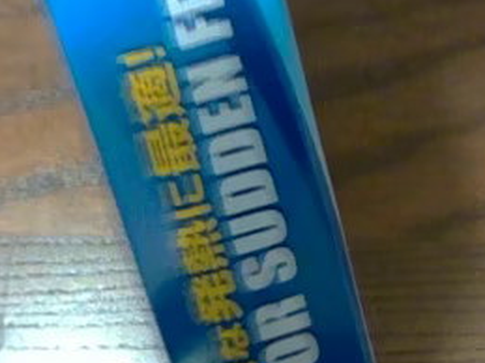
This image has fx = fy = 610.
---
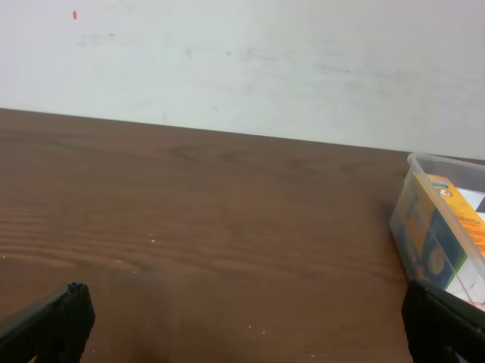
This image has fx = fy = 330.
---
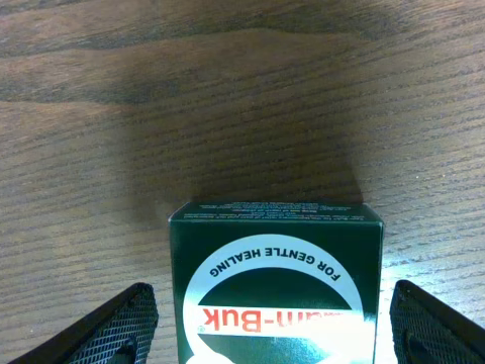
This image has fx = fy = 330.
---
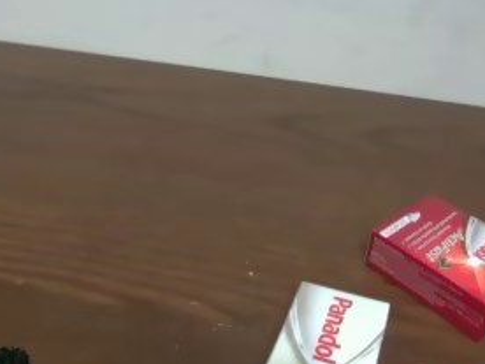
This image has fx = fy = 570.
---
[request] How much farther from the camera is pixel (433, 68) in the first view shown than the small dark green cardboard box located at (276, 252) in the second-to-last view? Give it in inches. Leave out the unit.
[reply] 2.8
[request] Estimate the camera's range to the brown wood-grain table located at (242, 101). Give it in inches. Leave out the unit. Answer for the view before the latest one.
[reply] 4.5
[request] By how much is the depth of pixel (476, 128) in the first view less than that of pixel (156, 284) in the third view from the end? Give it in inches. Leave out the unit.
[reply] 5.3
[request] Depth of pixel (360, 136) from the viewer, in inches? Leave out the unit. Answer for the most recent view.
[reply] 20.3
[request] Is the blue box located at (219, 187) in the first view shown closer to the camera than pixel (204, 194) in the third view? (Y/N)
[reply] Y.
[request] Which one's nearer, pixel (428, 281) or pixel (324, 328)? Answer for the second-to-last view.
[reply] pixel (324, 328)
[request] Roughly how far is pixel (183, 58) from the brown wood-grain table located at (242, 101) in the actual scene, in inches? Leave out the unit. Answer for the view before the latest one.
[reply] 1.0
